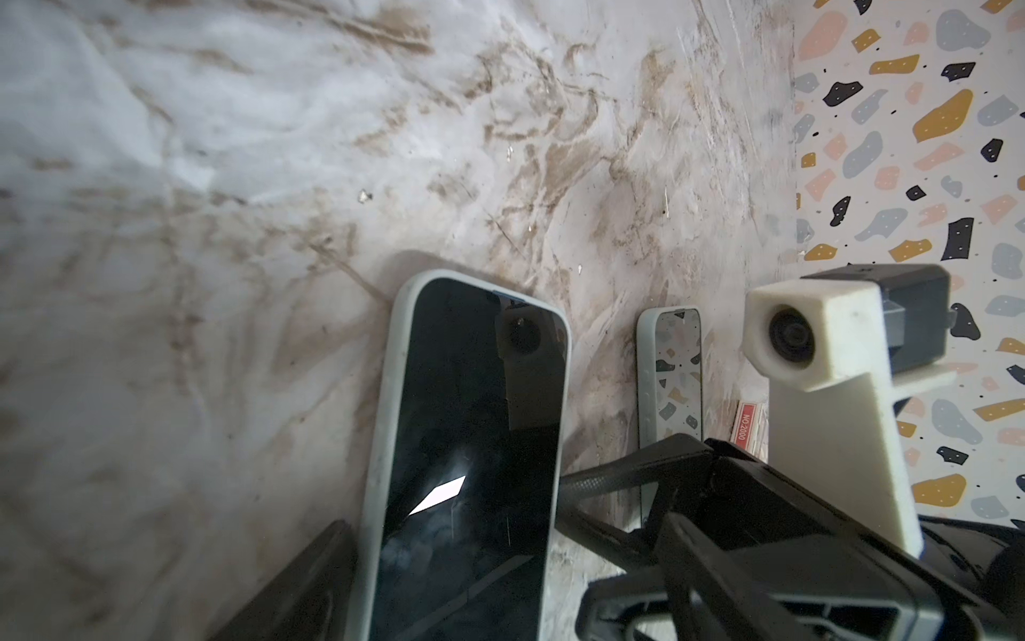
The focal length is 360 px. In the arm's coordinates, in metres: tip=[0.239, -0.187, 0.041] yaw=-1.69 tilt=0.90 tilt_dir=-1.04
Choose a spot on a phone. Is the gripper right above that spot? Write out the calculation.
Phone: pixel (467, 439)
Where the gripper would land: (459, 511)
Error right in the image ~ 0.003 m
Error up in the image ~ 0.020 m
Image right, in the arm's axes = (cos(yaw), sin(yaw)) = (cos(-1.69), sin(-1.69)) = (-0.119, -0.993)
Image up, in the arm's axes = (-sin(yaw), cos(yaw)) = (0.993, -0.119)
Move = error right * image right + error up * image up = 0.003 * (-0.119, -0.993) + 0.020 * (0.993, -0.119) = (0.020, -0.005) m
New position = tip + move = (0.239, -0.187) + (0.020, -0.005) = (0.259, -0.192) m
Distance to move = sqrt(0.020**2 + (-0.005)**2) = 0.021 m
Lined up (within 0.02 m)? 0.021 >= 0.02, so no
